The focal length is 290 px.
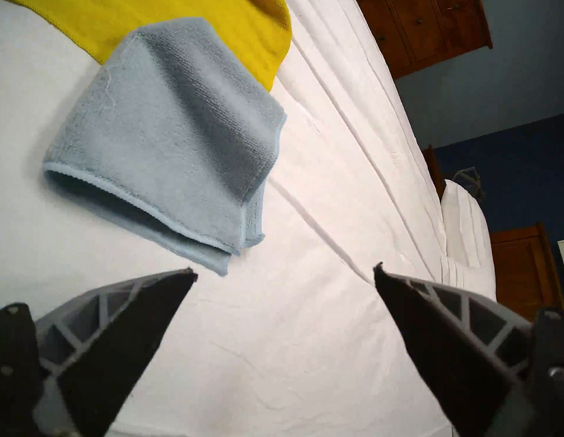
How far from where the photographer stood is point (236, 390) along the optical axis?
0.636 ft

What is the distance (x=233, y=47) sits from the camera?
0.850 ft

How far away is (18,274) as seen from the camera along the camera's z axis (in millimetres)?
111

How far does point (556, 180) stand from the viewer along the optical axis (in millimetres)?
1735

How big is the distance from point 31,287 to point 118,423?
8.2 cm

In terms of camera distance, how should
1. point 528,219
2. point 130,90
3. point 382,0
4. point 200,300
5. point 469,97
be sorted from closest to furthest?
point 130,90, point 200,300, point 382,0, point 528,219, point 469,97

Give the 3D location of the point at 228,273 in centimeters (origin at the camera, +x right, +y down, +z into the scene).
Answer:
(-3.9, 4.1, 20.9)

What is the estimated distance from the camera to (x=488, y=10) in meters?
1.52

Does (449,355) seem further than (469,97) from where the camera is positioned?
No

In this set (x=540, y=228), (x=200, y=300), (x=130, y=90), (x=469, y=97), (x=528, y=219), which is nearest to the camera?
(x=130, y=90)

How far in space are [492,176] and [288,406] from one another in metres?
2.51

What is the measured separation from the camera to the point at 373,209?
0.50 metres

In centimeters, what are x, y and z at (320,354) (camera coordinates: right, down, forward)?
(3.8, 13.6, 28.3)

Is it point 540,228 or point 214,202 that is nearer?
point 214,202

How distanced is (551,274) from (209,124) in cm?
203.7

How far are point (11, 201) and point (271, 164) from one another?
0.15 m

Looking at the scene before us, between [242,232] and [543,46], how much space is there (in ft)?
8.80

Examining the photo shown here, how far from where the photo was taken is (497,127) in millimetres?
2229

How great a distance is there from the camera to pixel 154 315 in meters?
0.09

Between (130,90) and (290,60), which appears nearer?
(130,90)

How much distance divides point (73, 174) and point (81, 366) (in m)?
0.10

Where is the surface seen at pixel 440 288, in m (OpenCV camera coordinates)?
(0.049, 0.022, 0.084)

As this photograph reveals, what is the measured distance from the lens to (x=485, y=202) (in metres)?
1.97
